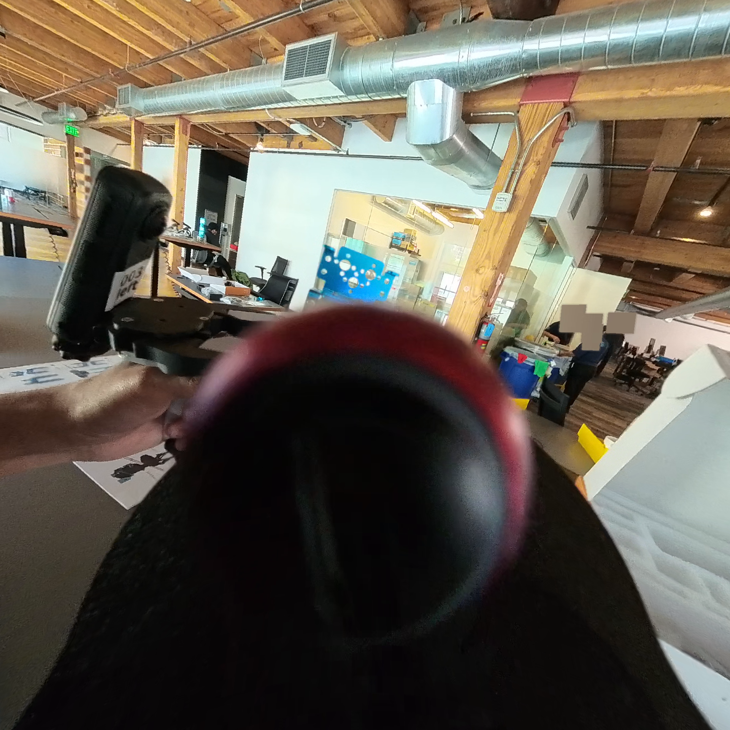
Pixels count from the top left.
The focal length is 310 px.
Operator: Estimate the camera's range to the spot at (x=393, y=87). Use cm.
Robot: About 249.1 centimetres from the camera.
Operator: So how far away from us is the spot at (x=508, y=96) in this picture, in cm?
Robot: Looks like 232.0 centimetres.
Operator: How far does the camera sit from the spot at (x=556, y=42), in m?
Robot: The camera is 1.793 metres from the spot at (x=556, y=42).
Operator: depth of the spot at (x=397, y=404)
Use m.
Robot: Maybe 0.060 metres.
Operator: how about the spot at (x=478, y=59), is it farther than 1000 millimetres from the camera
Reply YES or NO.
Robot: YES
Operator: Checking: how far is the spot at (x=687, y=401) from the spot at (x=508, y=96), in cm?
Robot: I get 296.4 centimetres.
